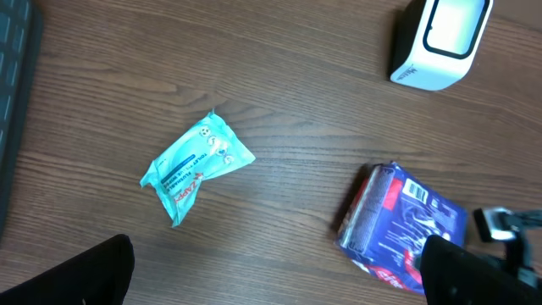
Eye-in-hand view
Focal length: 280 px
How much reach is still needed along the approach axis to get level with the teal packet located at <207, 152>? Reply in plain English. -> For the fingertips to be even with the teal packet located at <207, 152>, the arm must advance 8.8 in.
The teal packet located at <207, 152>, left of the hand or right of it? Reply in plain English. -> The lateral correction needed for the teal packet located at <207, 152> is to the left.
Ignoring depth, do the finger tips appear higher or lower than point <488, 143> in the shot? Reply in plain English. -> In the shot, the finger tips appear lower than point <488, 143>.
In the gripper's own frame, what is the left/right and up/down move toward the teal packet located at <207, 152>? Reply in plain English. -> The in-plane displacement from the gripper axis to the teal packet located at <207, 152> amounts to 3.0 in to the left and 2.8 in down.
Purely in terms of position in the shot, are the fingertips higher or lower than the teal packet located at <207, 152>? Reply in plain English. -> In the shot, the fingertips appear lower than the teal packet located at <207, 152>.
